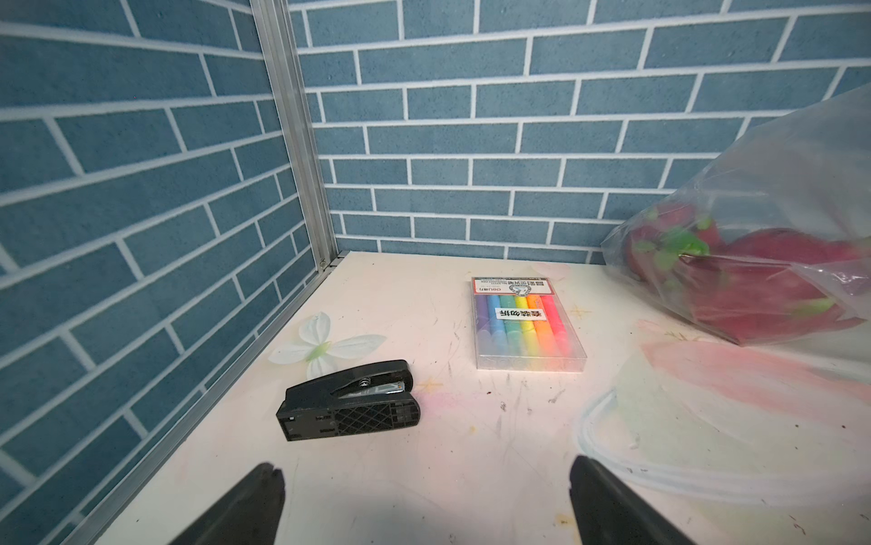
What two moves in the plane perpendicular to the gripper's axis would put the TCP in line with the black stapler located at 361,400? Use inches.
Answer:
You'd move 1.9in left and 3.3in down.
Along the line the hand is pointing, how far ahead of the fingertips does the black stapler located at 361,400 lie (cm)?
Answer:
10.9cm along the approach axis.
